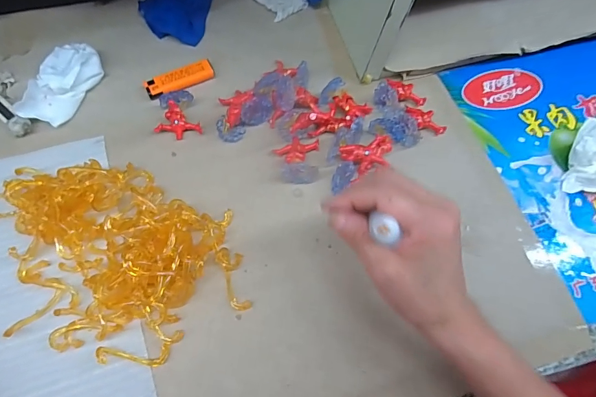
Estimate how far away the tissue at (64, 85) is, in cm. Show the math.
Edges: (90, 45), (32, 119)
Real size ≈ 10.6 cm
Size in the image = √((90 − 32)² + (119 − 45)²) = 94 px
Focal length ≈ 370 px
Distance = focal length × real size ÷ size in the image = 370 × 10.6 ÷ 94 = 41.7 cm
